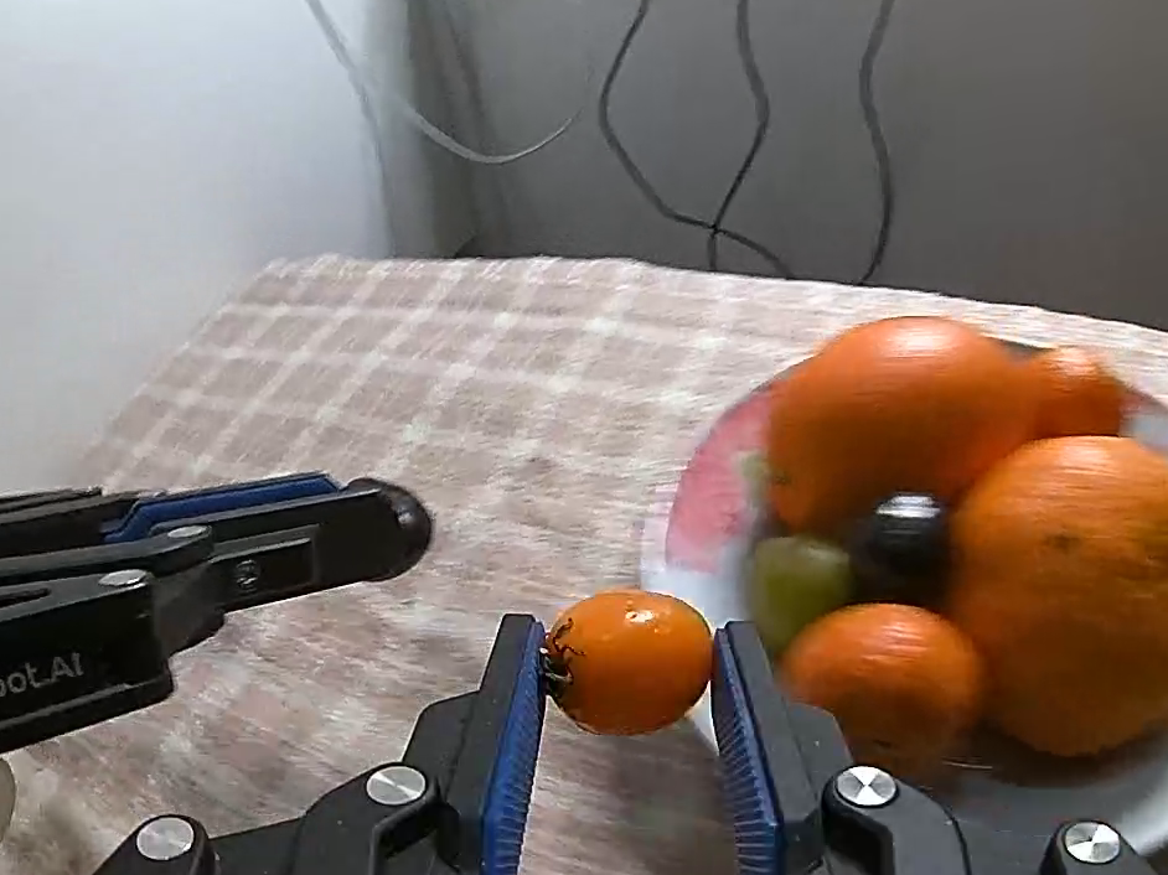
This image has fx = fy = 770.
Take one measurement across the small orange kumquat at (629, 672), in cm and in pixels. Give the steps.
True size: about 2.4 cm
Edge pixels: (629, 589), (629, 736)
Size in pixels = 736 - 589 = 147 px
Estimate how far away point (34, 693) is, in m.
0.075
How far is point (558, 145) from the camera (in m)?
0.616
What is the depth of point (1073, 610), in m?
0.129
